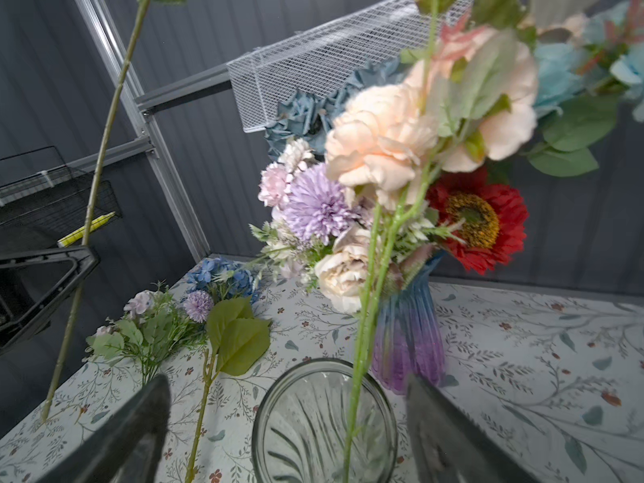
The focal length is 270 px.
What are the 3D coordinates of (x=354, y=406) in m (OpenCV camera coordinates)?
(0.023, 0.116, 0.210)

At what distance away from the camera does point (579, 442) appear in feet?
1.13

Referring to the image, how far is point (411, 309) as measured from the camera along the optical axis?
1.152 ft

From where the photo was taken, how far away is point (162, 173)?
75.9 centimetres

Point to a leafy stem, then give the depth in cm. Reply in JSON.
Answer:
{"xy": [236, 330], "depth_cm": 51.6}

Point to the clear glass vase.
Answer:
(323, 422)

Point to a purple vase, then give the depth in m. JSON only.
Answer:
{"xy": [409, 334], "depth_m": 0.361}

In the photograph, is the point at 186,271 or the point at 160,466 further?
the point at 186,271

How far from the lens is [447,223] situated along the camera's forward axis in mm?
240

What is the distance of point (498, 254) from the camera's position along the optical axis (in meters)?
0.24

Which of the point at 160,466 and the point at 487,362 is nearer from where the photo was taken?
the point at 160,466

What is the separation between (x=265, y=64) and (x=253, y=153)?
20.4 cm

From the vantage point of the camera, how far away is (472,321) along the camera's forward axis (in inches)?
19.58

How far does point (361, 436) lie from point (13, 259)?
28.1 centimetres

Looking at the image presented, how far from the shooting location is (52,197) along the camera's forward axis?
0.53m

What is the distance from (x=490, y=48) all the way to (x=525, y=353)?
0.43 m

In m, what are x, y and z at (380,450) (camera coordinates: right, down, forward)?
(0.036, 0.125, 0.182)

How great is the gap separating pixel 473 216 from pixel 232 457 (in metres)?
0.42

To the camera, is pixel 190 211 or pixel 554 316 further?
pixel 190 211

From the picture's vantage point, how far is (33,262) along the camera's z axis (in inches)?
6.89
